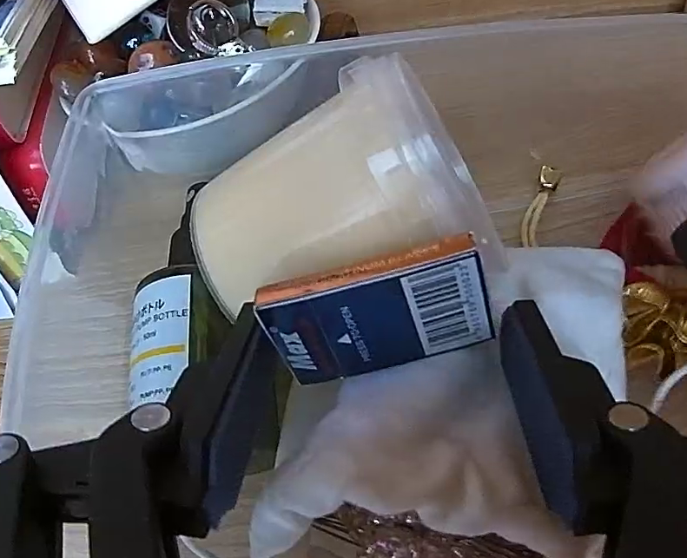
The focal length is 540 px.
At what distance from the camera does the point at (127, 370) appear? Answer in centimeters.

around 14.0 centimeters

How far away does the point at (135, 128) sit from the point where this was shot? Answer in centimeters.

around 15.8 centimeters

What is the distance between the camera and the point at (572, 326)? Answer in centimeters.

around 11.7 centimeters

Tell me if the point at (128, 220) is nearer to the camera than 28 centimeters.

yes

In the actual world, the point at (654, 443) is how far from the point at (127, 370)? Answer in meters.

around 0.128 meters

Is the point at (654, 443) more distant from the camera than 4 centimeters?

yes

